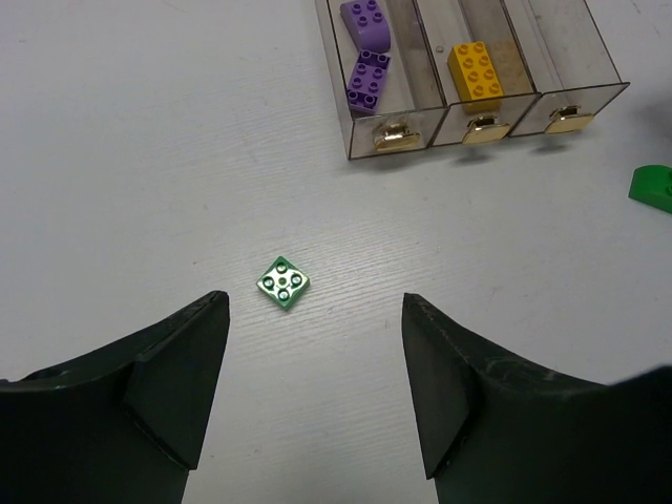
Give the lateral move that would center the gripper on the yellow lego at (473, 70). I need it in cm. Best guess: 14.1cm right.
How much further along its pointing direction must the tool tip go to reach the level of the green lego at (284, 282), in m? 0.113m.
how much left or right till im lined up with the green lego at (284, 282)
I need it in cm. Close to 3.1cm left.
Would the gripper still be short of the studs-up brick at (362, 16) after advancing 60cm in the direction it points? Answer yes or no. no
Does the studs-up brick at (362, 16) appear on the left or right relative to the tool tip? right
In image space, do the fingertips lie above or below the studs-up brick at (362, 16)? The fingertips appear below the studs-up brick at (362, 16) in the picture.
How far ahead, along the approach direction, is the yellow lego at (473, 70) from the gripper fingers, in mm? 303mm or so.
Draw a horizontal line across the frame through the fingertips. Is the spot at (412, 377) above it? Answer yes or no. No.
